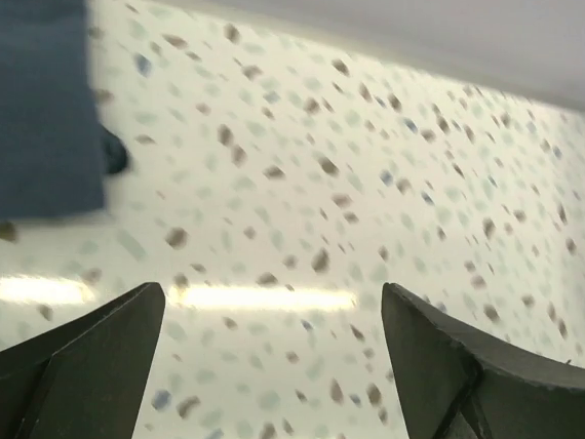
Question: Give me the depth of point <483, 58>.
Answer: Its depth is about 50.9 cm.

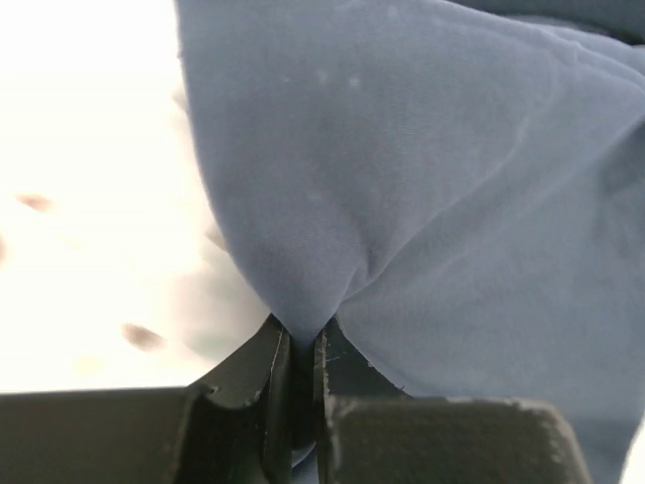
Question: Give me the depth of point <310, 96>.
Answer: Its depth is about 13.6 cm.

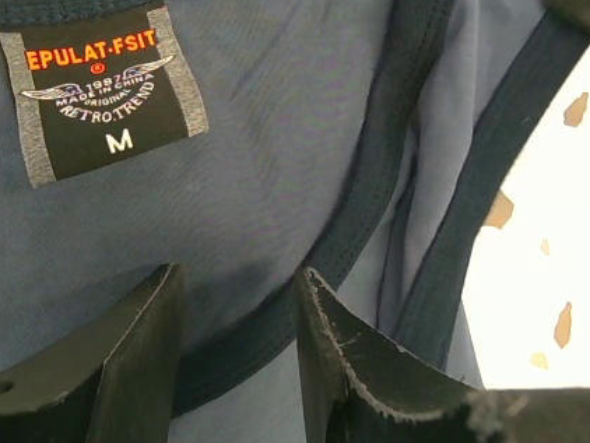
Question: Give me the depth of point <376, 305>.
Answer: Its depth is about 18.9 cm.

